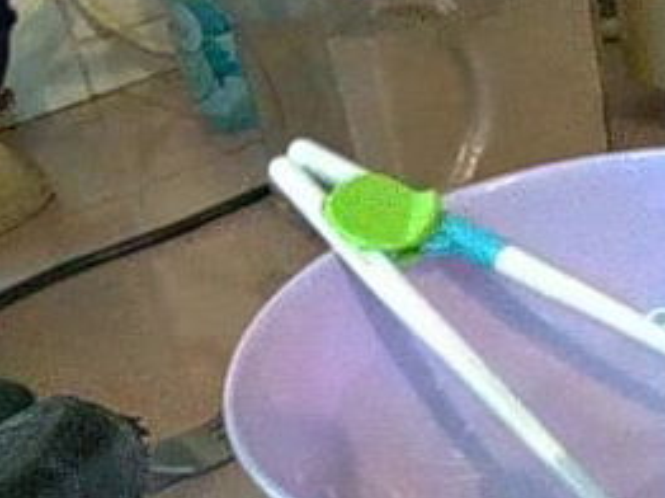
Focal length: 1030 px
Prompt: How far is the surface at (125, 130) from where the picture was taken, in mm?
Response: 677

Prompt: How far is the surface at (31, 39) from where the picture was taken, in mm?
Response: 747

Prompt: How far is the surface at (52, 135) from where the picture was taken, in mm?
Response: 709

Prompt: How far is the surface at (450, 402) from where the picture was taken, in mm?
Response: 237

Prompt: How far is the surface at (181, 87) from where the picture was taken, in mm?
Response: 744

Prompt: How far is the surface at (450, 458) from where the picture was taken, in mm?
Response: 232

